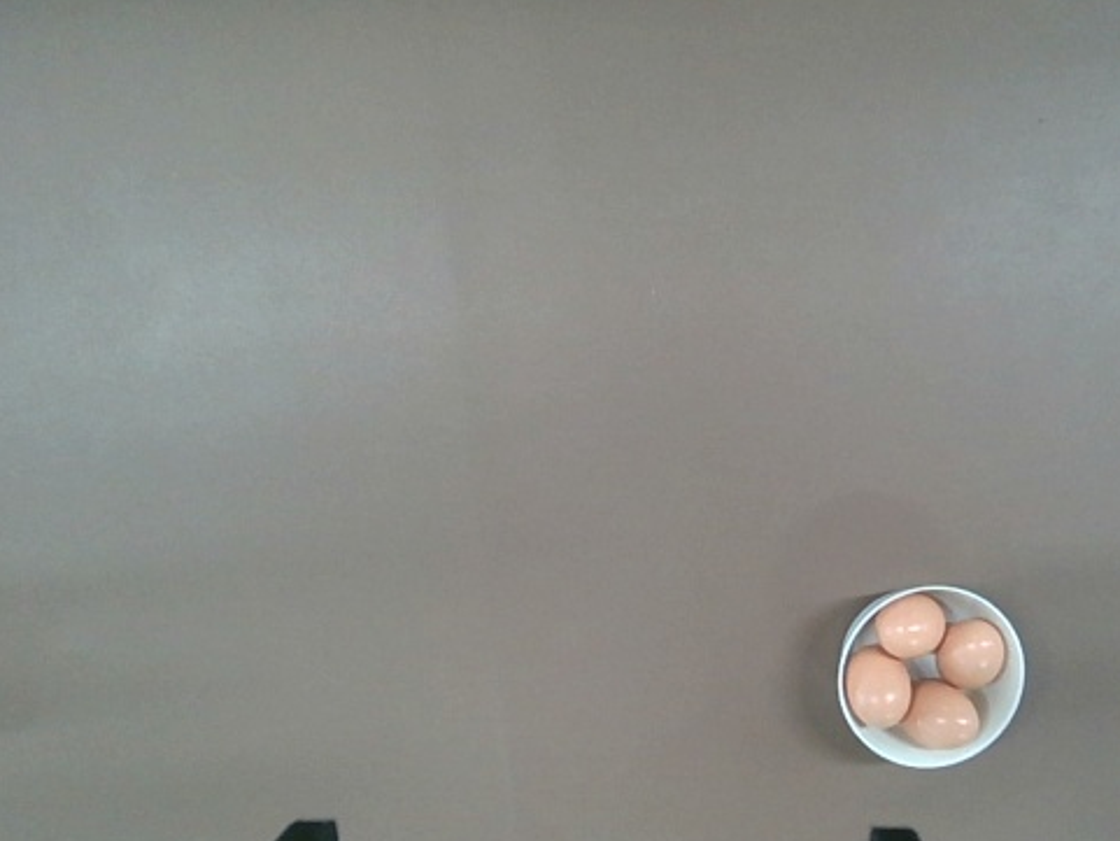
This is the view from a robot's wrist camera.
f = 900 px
1. If the bowl at column 1000, row 700 were knocked straight sideways toward the farther of the photo's left and right edges, which edge would it head for, left or right?
left
2. If the photo were rotated 180 degrees, which side would the bowl at column 1000, row 700 end up on, right or left?
left
